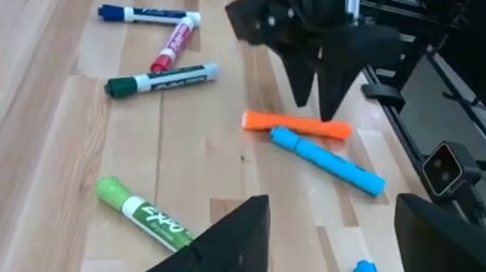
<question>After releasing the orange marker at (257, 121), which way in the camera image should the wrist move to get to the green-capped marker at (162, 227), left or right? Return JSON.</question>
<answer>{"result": "left"}</answer>
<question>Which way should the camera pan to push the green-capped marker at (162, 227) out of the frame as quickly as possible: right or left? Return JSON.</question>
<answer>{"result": "right"}</answer>
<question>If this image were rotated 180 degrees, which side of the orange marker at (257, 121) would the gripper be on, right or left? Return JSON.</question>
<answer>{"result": "left"}</answer>
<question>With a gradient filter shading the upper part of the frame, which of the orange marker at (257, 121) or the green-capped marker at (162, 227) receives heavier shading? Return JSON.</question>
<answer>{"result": "the orange marker"}</answer>
